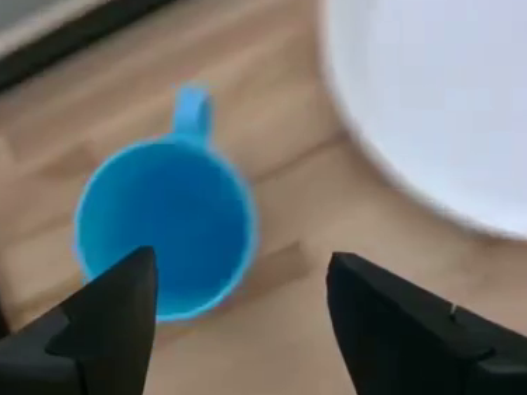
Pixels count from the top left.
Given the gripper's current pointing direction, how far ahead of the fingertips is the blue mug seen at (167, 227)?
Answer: 172 mm.
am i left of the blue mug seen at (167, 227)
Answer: No.
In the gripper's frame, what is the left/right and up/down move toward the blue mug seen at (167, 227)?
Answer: Left by 33 mm, then down by 69 mm.
